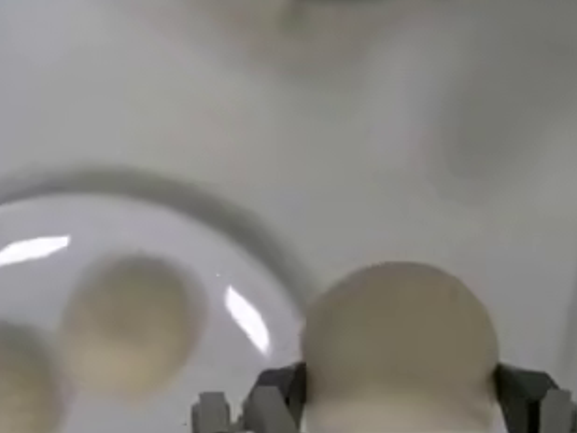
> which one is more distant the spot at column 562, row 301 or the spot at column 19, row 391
The spot at column 562, row 301.
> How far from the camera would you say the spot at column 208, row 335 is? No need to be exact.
About 0.46 m.
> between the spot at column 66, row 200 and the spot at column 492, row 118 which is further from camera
The spot at column 492, row 118.
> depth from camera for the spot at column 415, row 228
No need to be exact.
About 0.50 m.
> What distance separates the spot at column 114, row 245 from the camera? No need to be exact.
About 0.45 m.
